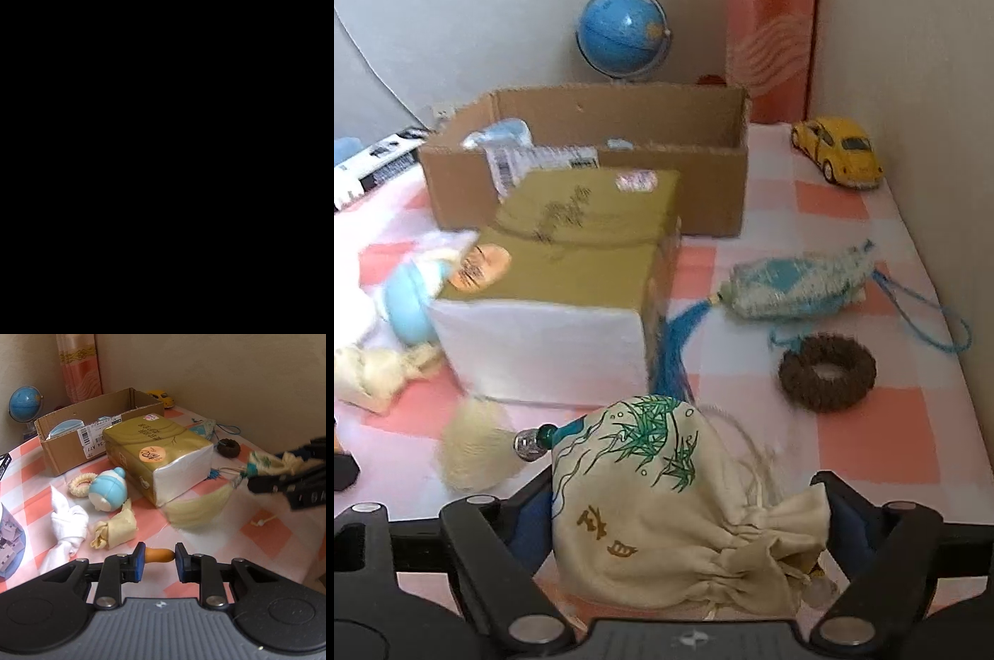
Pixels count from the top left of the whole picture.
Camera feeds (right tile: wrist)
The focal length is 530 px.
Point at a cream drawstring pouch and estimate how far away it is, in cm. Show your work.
Pixel: (654, 500)
Opposite edges: (552, 496), (829, 512)
Apparent size = sqrt((829 - 552)^2 + (512 - 496)^2) = 277 px
True size: about 6.2 cm
Distance from the camera = focal length * true size / apparent size = 530 * 6.2 / 277 = 11.9 cm
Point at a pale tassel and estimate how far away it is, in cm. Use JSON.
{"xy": [475, 445], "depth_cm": 21.1}
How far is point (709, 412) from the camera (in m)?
0.236
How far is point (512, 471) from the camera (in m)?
0.204
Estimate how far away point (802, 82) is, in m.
0.833
